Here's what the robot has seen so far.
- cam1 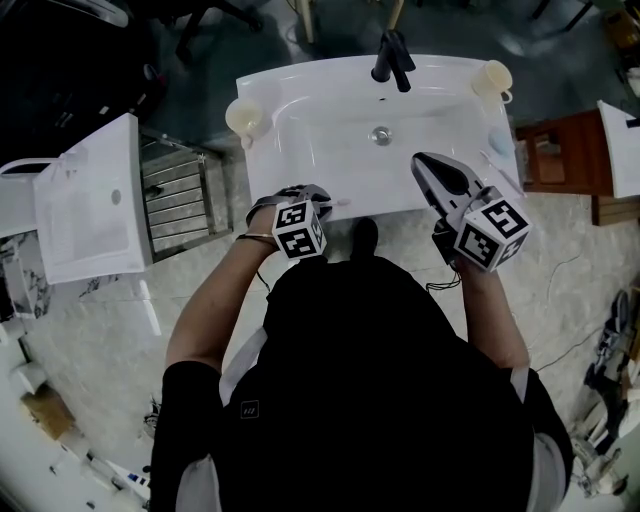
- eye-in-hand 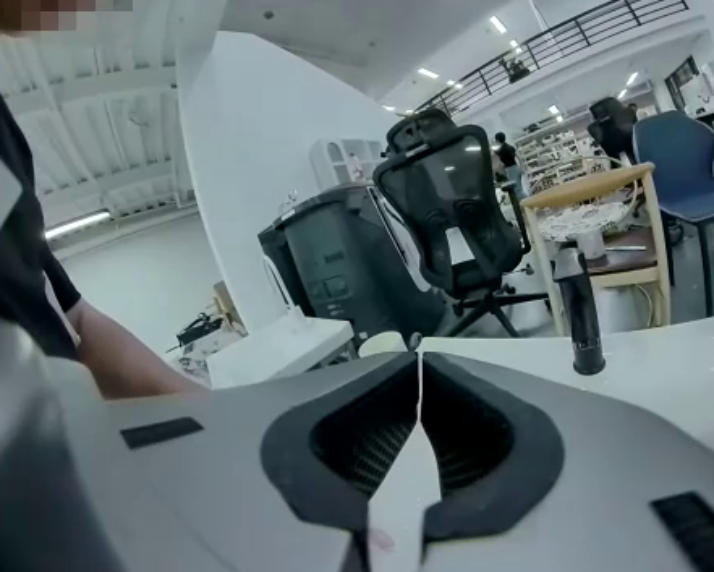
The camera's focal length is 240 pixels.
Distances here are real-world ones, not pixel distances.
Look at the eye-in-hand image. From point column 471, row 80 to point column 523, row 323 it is 21 ft.
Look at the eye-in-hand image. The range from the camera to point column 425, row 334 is 5 ft.
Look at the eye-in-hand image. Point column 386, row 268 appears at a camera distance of 5 ft.
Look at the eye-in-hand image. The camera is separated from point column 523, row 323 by 4 ft.
